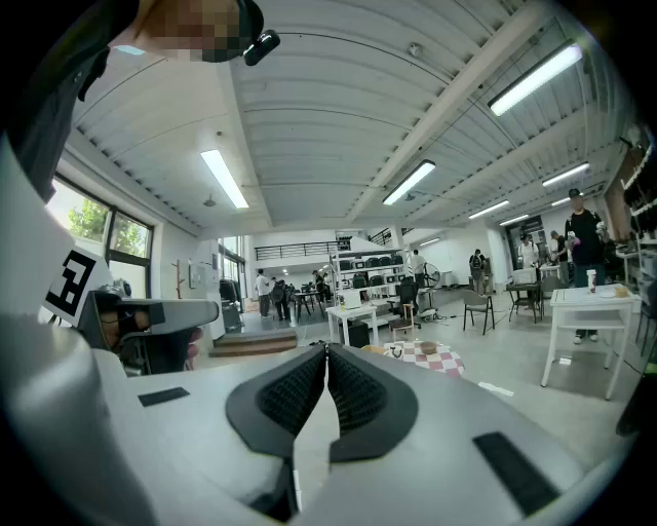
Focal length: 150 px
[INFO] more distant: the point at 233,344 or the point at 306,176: point at 233,344
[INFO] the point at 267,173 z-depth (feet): 6.6
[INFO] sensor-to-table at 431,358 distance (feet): 2.4
